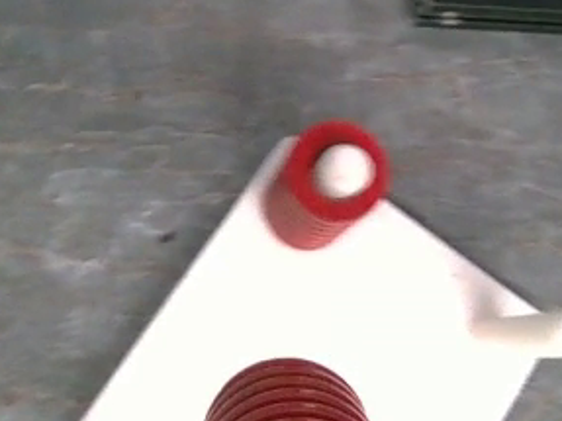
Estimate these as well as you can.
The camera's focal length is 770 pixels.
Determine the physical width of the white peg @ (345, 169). Around 0.017m
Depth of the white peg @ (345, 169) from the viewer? Around 0.212m
